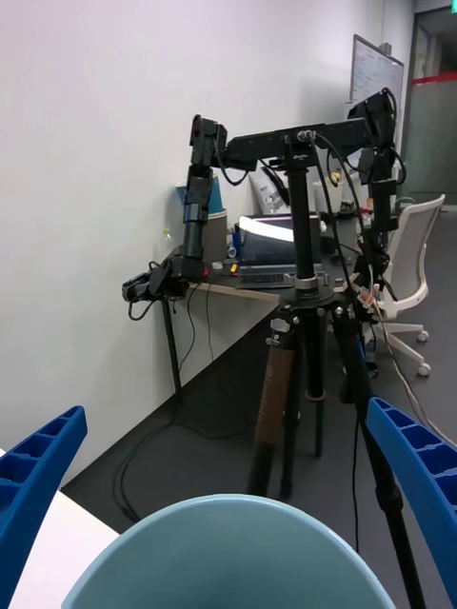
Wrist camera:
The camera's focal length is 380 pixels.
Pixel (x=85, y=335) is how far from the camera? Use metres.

1.458 metres

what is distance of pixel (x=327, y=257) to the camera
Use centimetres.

173.0 centimetres

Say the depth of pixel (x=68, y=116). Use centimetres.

125.3 centimetres

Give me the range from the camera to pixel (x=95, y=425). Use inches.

62.1 inches

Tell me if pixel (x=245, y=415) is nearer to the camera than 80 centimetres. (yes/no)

No

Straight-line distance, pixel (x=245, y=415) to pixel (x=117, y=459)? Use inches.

24.1 inches

